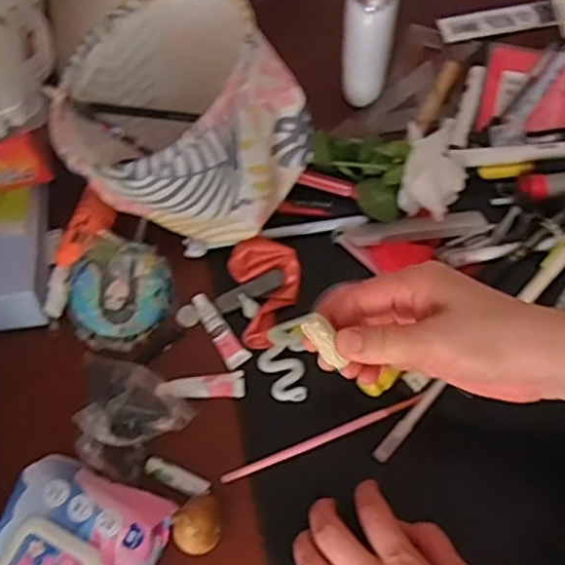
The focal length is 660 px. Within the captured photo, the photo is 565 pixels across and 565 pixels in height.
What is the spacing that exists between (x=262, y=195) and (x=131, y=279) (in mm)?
125

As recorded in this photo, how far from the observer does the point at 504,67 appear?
583mm

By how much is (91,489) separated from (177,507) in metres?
0.061

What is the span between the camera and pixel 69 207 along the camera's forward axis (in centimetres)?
56.9

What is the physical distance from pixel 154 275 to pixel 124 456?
0.143 meters

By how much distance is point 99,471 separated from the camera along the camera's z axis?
0.473 meters

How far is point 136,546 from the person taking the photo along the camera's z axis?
1.383ft

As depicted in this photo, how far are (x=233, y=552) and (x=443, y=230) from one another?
0.293 meters

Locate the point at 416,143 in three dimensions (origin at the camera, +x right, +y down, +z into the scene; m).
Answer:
(0.107, -0.111, 0.530)

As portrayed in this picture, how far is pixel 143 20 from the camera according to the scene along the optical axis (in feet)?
1.619

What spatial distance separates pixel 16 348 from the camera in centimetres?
54.5

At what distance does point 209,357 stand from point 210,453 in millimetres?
73

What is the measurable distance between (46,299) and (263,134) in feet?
0.697

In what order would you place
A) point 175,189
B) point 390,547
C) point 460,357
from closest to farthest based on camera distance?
point 460,357 < point 390,547 < point 175,189

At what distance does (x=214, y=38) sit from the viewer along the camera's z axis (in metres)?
0.534

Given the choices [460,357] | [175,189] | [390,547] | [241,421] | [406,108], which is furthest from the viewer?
[406,108]

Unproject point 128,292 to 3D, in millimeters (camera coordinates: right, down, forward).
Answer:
(-121, 8, 525)

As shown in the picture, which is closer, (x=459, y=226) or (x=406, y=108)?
(x=459, y=226)

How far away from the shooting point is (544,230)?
513 millimetres

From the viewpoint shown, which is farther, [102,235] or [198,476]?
[102,235]

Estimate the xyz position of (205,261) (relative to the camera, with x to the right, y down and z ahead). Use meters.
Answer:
(-0.064, -0.017, 0.550)

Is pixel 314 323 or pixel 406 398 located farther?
pixel 406 398

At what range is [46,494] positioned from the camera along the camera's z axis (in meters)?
0.438
